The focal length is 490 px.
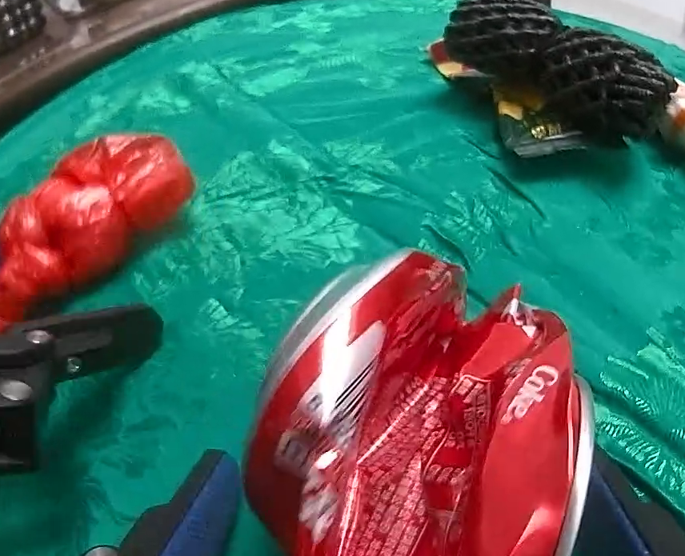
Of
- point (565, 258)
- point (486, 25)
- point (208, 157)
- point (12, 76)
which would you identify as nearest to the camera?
point (565, 258)

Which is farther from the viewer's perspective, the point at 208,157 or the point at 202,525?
the point at 208,157

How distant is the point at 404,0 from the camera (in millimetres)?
436

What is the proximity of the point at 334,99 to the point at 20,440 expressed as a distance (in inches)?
9.28

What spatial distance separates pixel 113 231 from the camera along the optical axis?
0.585ft

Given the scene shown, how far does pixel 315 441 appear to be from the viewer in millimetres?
78

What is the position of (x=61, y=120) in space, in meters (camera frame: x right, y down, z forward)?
(-0.225, -0.128, 0.334)

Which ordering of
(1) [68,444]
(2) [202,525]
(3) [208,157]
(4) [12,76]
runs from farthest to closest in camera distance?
(4) [12,76] → (3) [208,157] → (1) [68,444] → (2) [202,525]

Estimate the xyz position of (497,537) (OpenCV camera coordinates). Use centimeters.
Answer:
(2.2, 3.8, 6.3)

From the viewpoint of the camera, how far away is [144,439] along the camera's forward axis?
132mm

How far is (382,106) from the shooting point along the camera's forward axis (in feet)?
0.84

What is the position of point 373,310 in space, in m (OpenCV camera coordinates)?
(0.005, 0.006, 0.084)

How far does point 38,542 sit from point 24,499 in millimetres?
16

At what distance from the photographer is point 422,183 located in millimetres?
199

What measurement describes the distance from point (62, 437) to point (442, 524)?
126 millimetres

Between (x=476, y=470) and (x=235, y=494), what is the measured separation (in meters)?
0.06

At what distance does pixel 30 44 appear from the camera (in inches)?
21.14

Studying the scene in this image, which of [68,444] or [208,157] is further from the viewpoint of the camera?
[208,157]

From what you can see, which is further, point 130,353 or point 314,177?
point 314,177

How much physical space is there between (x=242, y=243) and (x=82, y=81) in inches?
13.73

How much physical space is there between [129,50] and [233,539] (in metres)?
0.46

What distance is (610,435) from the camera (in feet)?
0.36

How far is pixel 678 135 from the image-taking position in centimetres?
19.1
